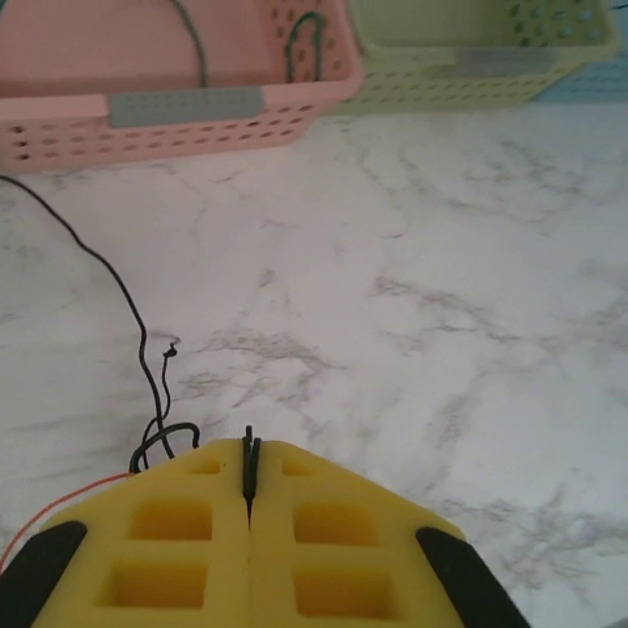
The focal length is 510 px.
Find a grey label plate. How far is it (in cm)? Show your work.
Pixel: (212, 104)
Edge pixels: (108, 111), (262, 100)
Size in pixels = √((262 - 108)² + (111 - 100)²) = 154 px
Real size ≈ 7.8 cm
Distance = focal length × real size / size in pixels = 510 × 7.8 / 154 = 25.8 cm
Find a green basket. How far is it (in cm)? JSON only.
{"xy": [436, 55], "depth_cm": 30.1}
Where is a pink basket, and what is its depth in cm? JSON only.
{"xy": [81, 75], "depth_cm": 31.9}
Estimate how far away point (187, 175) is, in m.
0.330
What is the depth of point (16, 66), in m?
0.308
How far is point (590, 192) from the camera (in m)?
0.435
